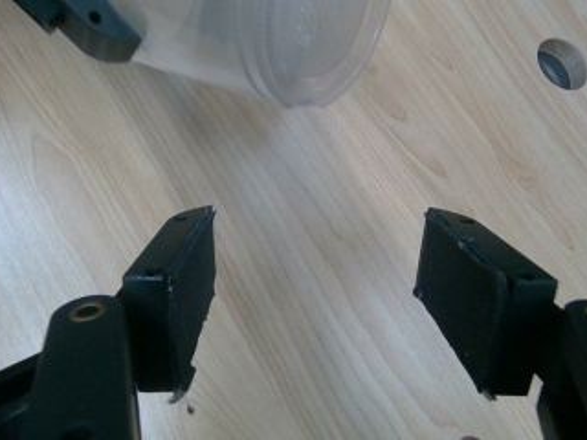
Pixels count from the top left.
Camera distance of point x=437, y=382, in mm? 251 millimetres
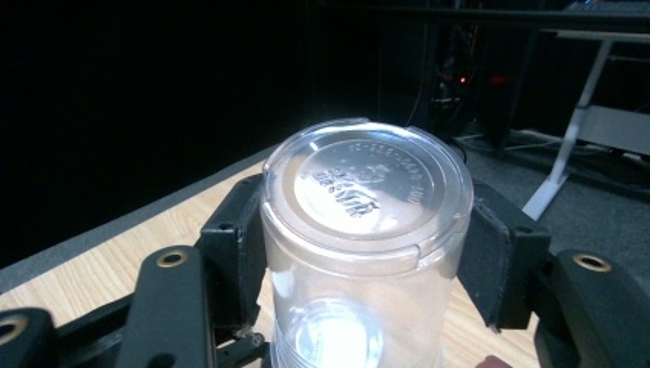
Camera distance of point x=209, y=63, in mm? 1096 millimetres
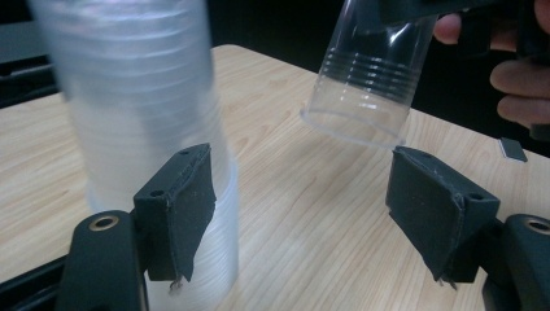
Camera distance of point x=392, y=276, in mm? 204 millimetres
